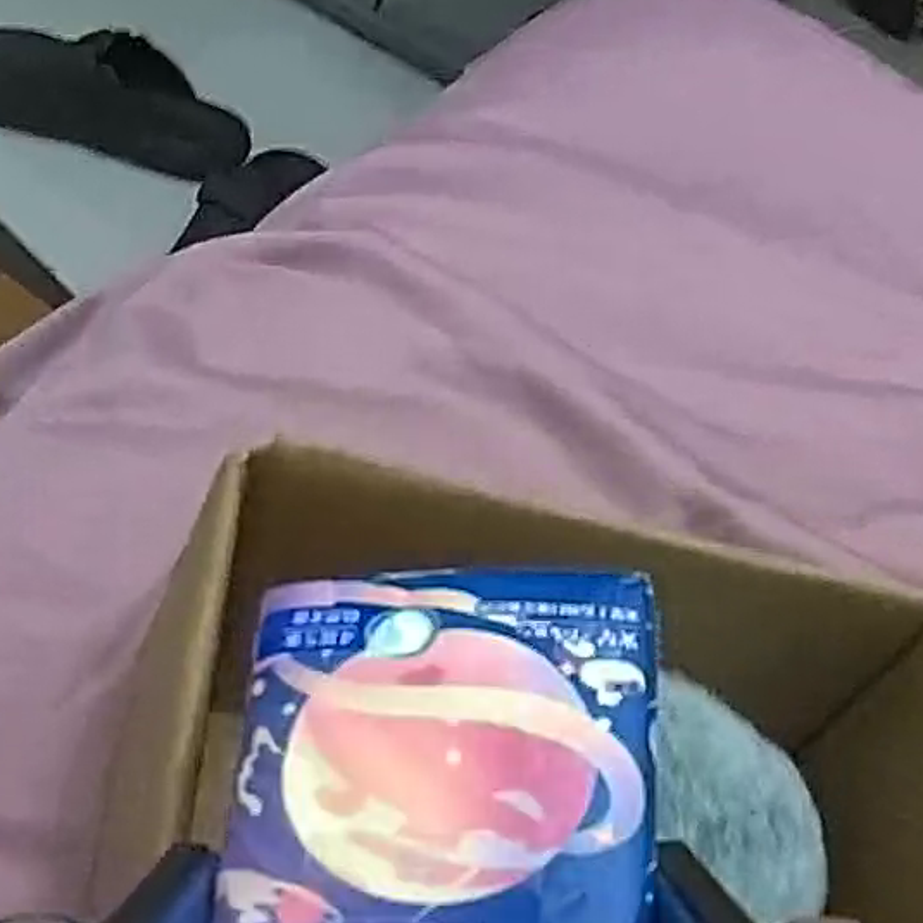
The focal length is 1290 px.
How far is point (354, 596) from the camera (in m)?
0.156
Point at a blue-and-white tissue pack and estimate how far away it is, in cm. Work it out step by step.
Location: (432, 882)
Opposite edges: (222, 858), (653, 865)
Apparent span = sqrt((653 - 222)^2 + (865 - 858)^2) = 431 px
Actual span ≈ 4.6 cm
Distance = focal length * actual span / apparent span = 1290 * 4.6 / 431 = 13.8 cm
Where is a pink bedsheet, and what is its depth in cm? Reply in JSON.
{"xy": [682, 268], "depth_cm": 44.1}
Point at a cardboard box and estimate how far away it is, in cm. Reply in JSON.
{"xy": [854, 680], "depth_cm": 27.2}
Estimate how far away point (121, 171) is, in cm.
108.1
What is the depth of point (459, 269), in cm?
40.5
